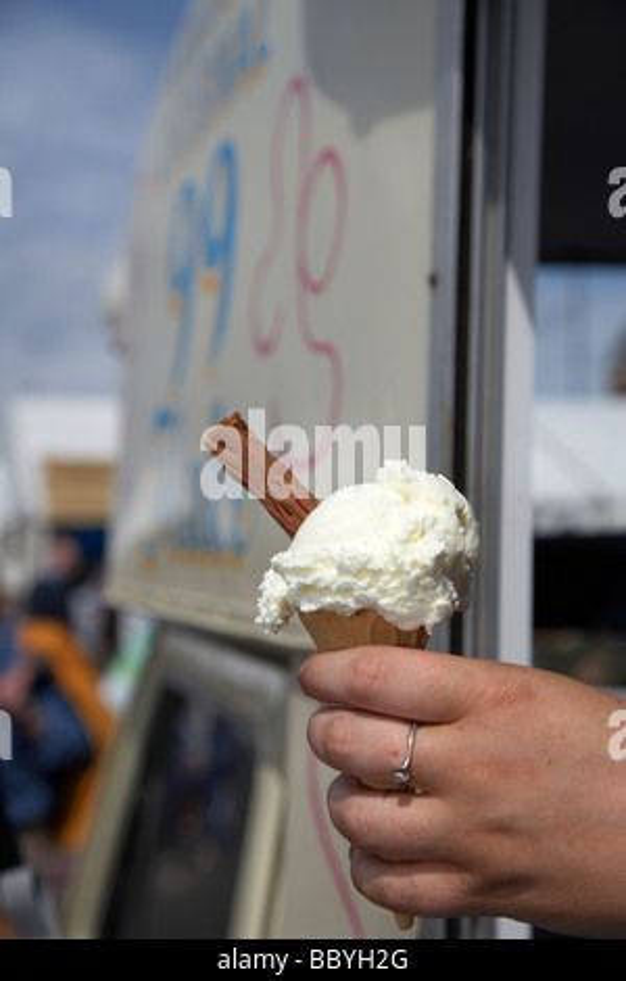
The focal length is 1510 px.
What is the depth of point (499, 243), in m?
0.647
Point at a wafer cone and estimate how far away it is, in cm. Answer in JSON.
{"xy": [362, 635], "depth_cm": 50.5}
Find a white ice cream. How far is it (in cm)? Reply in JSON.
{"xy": [378, 554], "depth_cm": 49.5}
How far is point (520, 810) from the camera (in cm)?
46.7
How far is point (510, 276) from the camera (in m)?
0.651
